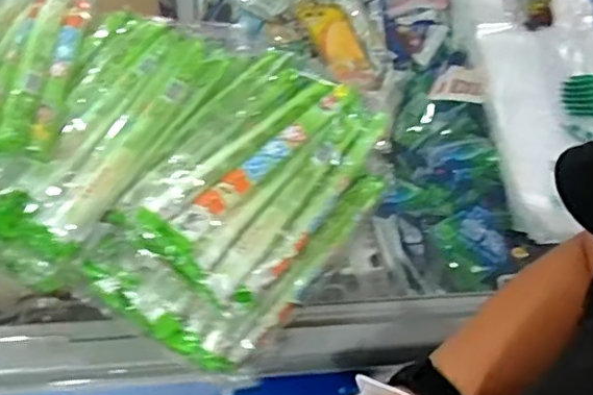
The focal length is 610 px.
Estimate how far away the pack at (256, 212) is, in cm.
63.6
